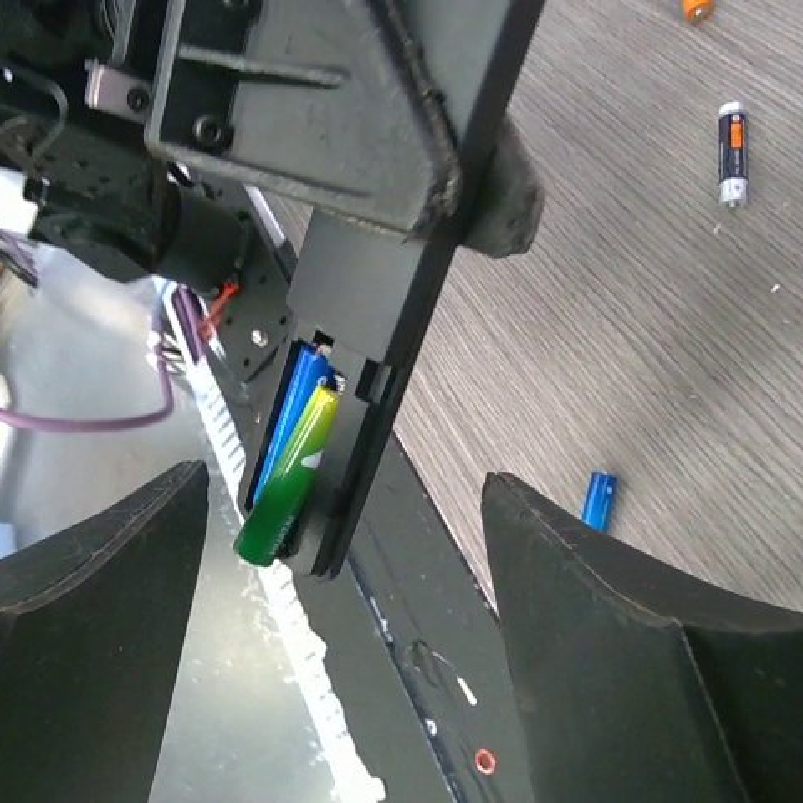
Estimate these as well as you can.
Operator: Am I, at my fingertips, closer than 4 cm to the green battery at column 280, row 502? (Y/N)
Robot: Y
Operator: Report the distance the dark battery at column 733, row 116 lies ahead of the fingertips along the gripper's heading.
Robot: approximately 17.0 cm
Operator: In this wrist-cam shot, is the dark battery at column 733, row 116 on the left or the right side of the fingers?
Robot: right
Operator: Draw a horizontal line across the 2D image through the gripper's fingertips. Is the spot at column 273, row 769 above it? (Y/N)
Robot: N
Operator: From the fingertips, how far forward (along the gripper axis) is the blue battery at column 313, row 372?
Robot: approximately 1.7 cm
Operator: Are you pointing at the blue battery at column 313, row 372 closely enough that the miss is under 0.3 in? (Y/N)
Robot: N
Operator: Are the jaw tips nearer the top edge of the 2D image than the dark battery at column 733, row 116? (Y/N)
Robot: N
